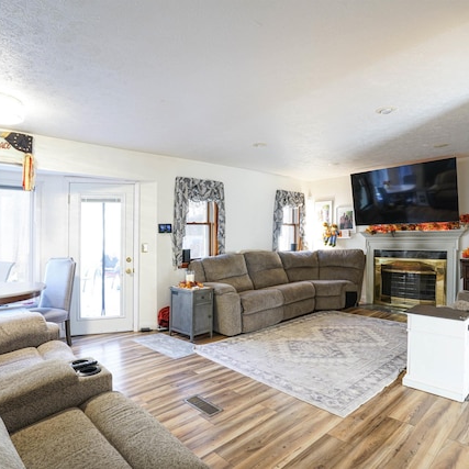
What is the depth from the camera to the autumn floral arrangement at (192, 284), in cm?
461.3
